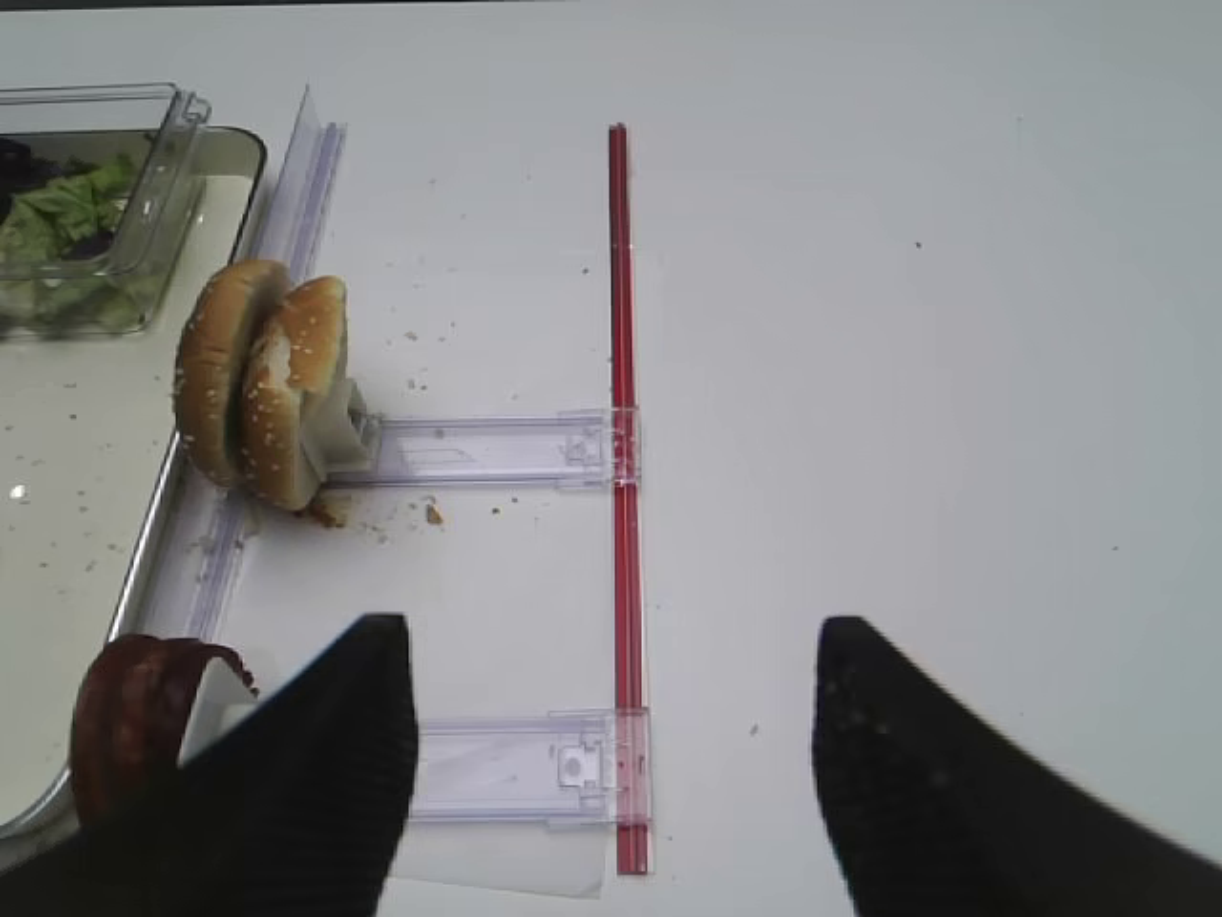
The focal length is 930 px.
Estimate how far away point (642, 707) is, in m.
0.339
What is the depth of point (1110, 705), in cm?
33.8
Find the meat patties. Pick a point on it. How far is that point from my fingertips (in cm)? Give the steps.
Where the fingertips would meet: pixel (615, 687), depth ~ 11.9 cm
Meat patties: pixel (136, 707), depth ~ 27.7 cm
Ahead = object depth - fingertip depth = 27.7 - 11.9 = 15.8 cm
Right of the fingertips ~ -14.1 cm
Down from the fingertips ~ 4.9 cm
Total distance = sqrt(ahead**2 + right**2 + down**2) = sqrt(15.8**2 + (-14.1)**2 + 4.9**2) = 21.7 cm
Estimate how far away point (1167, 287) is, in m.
0.459
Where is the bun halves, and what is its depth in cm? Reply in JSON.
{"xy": [260, 383], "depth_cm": 33.0}
